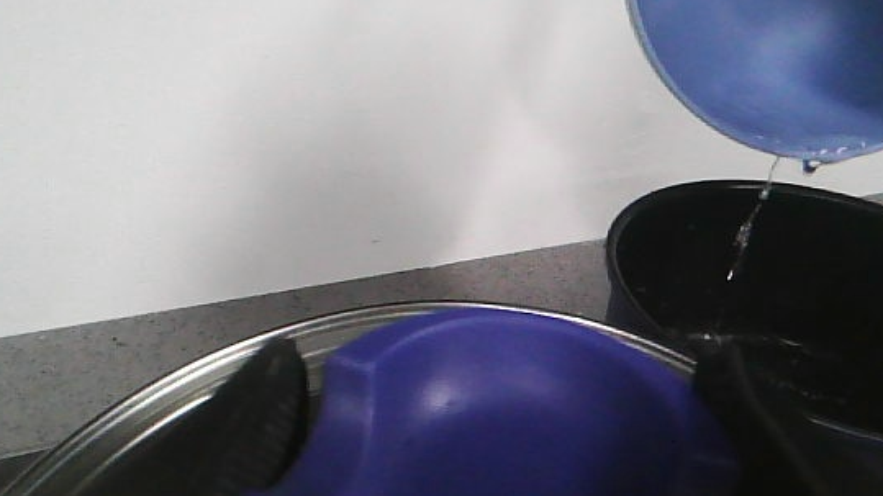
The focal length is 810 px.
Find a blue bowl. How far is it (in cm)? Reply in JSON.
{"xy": [498, 454], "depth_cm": 9.4}
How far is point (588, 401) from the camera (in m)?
0.098
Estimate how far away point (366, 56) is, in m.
0.465
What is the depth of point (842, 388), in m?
0.390
